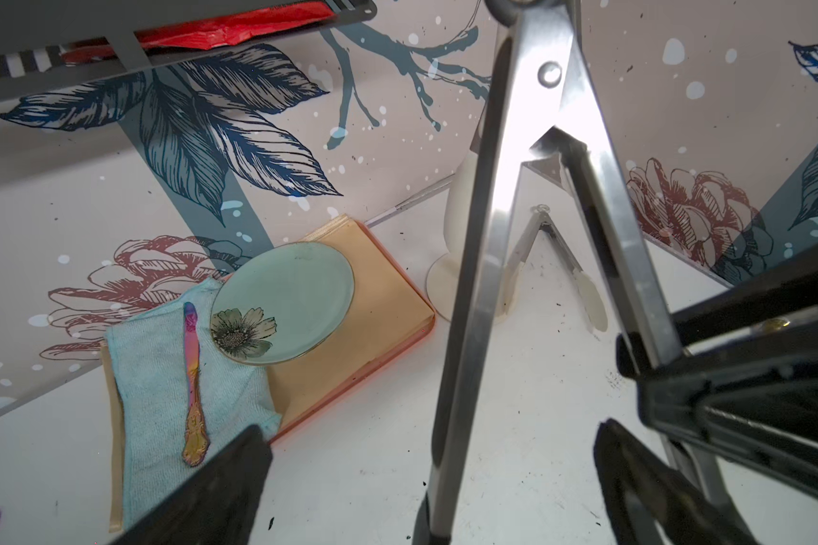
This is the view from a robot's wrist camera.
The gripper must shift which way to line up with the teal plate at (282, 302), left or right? left
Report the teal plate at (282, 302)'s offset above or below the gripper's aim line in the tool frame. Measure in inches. down by 7.1
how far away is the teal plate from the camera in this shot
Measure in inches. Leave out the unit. 18.5
